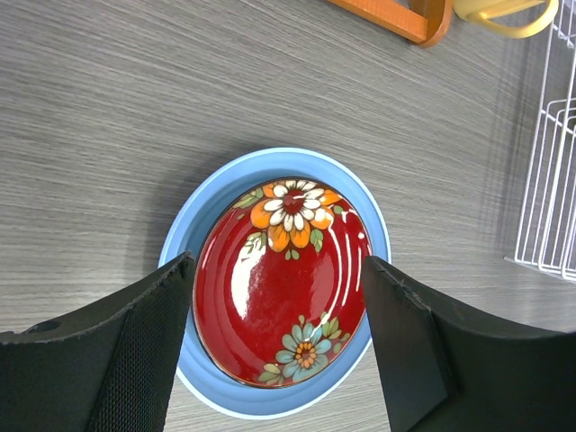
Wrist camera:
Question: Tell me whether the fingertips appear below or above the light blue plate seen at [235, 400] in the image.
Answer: above

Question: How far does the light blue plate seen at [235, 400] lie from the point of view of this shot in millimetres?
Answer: 244 mm

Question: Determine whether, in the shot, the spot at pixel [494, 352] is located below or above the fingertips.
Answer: below

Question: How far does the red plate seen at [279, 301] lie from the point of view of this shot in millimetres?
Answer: 268 mm

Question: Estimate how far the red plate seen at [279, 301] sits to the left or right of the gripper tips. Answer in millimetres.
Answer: 3 mm to the left

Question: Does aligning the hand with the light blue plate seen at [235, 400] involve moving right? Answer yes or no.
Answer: no

